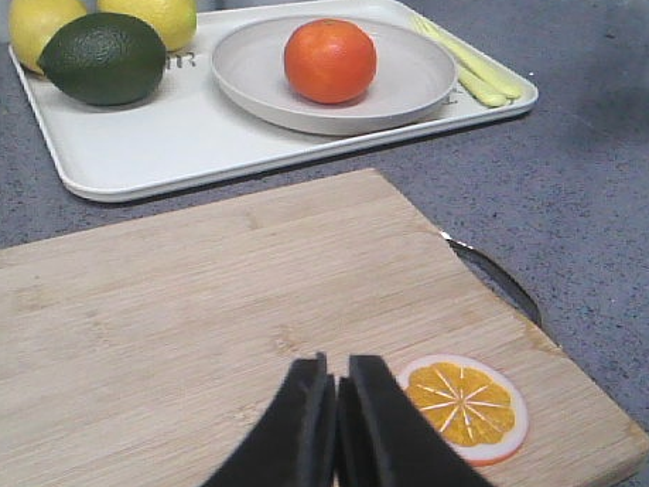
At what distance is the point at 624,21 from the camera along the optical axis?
75.1 centimetres

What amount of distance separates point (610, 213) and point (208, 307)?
27.4 cm

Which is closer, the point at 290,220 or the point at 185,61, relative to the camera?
the point at 290,220

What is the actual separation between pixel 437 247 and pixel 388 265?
0.034 metres

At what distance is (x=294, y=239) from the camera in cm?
39.2

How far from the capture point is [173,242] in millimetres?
384

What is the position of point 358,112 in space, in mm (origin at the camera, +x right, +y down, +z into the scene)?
(27, -102, 542)

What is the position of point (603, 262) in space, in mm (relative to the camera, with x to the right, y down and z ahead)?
(167, 11, 414)

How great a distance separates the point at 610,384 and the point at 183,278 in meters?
0.220

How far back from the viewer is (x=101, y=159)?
472 millimetres

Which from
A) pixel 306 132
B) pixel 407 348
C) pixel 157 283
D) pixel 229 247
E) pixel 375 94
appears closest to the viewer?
pixel 407 348

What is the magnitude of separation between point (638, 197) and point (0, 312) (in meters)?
0.398

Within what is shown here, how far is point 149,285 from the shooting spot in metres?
0.355

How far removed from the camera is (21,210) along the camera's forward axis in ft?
1.398

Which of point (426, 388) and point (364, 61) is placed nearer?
point (426, 388)

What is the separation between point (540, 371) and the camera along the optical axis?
321 mm

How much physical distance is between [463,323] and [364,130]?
7.88 inches

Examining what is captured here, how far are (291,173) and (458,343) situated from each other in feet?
0.632

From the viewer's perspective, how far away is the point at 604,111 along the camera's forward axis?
22.65 inches

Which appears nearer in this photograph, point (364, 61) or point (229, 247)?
point (229, 247)

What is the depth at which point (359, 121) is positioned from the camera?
19.20 inches

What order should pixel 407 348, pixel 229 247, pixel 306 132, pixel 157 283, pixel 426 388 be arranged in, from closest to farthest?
pixel 426 388
pixel 407 348
pixel 157 283
pixel 229 247
pixel 306 132

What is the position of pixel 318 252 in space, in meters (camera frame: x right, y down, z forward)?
(-0.003, 0.005, 0.384)
